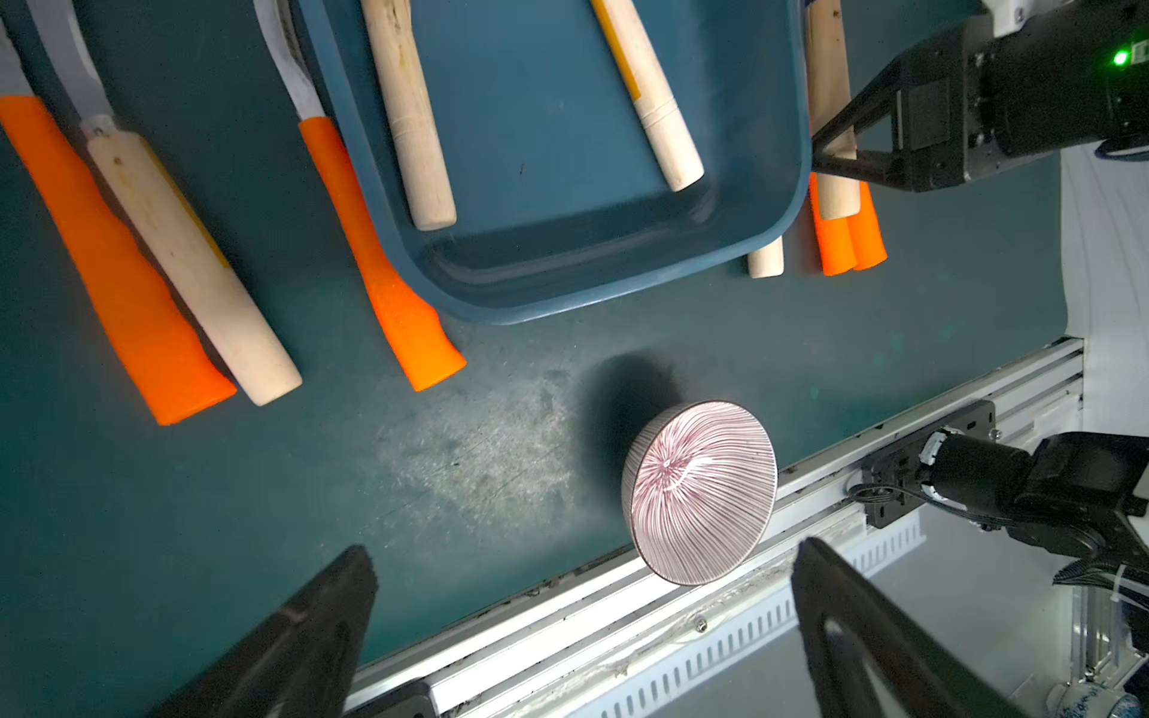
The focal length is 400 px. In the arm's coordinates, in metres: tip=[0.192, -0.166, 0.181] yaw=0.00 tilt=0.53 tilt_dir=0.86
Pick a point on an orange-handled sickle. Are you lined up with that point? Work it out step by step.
Orange-handled sickle: pixel (428, 357)
Where the gripper would land: (474, 414)
Offset right in the picture: about -0.027 m
Offset up in the picture: about 0.037 m
Picture right, in the arm's axes = (cos(yaw), sin(yaw)) = (cos(0.00), sin(0.00)) = (1.000, 0.000)
Picture up, in the arm's axes = (-sin(yaw), cos(yaw)) = (0.000, 1.000)
Move = offset right * picture right + offset up * picture up = -0.027 * (1.000, 0.000) + 0.037 * (0.000, 1.000) = (-0.027, 0.037) m
Target = tip + move = (0.192, -0.166) + (-0.027, 0.037) = (0.165, -0.129) m
Length of the move = sqrt((-0.027)^2 + 0.037^2) = 0.046 m
Lined up (within 0.02 m)? 0.046 >= 0.02, so no
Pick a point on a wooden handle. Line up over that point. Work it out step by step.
Wooden handle: pixel (173, 233)
Where the gripper would land: (474, 414)
Offset right in the picture: about -0.134 m
Offset up in the picture: about 0.094 m
Picture right, in the arm's axes = (cos(yaw), sin(yaw)) = (cos(0.00), sin(0.00)) = (1.000, 0.000)
Picture up, in the arm's axes = (-sin(yaw), cos(yaw)) = (0.000, 1.000)
Move = offset right * picture right + offset up * picture up = -0.134 * (1.000, 0.000) + 0.094 * (0.000, 1.000) = (-0.134, 0.094) m
Target = tip + move = (0.192, -0.166) + (-0.134, 0.094) = (0.058, -0.072) m
Length of the move = sqrt((-0.134)^2 + 0.094^2) = 0.164 m
Lined up already (within 0.02 m)? 0.164 >= 0.02, so no
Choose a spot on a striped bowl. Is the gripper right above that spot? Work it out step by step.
Striped bowl: pixel (700, 474)
Where the gripper would land: (474, 414)
Offset right in the picture: about 0.162 m
Offset up in the picture: about -0.054 m
Picture right, in the arm's axes = (cos(yaw), sin(yaw)) = (cos(0.00), sin(0.00)) = (1.000, 0.000)
Picture up, in the arm's axes = (-sin(yaw), cos(yaw)) = (0.000, 1.000)
Move = offset right * picture right + offset up * picture up = 0.162 * (1.000, 0.000) + (-0.054) * (0.000, 1.000) = (0.162, -0.054) m
Target = tip + move = (0.192, -0.166) + (0.162, -0.054) = (0.354, -0.220) m
Length of the move = sqrt(0.162^2 + (-0.054)^2) = 0.171 m
Lined up (within 0.02 m)? 0.171 >= 0.02, so no
